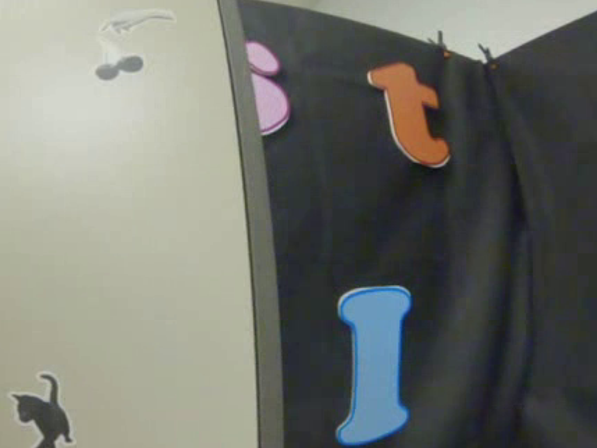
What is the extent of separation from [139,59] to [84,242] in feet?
0.556

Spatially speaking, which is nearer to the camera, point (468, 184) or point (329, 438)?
point (329, 438)

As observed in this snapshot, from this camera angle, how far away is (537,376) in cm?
81.8

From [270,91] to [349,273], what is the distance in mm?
386

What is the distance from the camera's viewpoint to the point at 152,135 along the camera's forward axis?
0.949 ft

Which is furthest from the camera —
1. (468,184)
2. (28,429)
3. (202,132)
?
(468,184)

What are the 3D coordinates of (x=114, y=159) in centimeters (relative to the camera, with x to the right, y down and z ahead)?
(-11.8, -5.2, 27.4)

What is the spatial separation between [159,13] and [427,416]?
81.6 centimetres

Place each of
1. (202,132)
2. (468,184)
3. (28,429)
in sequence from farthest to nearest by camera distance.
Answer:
(468,184) → (202,132) → (28,429)

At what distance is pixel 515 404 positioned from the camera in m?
0.810

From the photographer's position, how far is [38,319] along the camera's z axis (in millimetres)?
225

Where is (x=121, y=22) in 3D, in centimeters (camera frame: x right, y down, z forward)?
(-12.8, -19.4, 31.2)

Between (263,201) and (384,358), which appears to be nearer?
(263,201)

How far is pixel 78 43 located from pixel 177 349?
0.271m

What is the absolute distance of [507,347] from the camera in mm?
834

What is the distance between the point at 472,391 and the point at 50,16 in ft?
3.033

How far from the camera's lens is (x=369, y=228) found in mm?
781

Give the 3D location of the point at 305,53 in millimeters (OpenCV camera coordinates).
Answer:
(34, -395, 856)

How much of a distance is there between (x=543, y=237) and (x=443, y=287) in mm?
310

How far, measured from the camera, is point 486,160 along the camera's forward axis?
3.145ft

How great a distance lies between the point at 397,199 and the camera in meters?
0.825

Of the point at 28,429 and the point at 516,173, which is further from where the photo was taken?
the point at 516,173

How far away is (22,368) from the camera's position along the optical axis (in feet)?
0.696
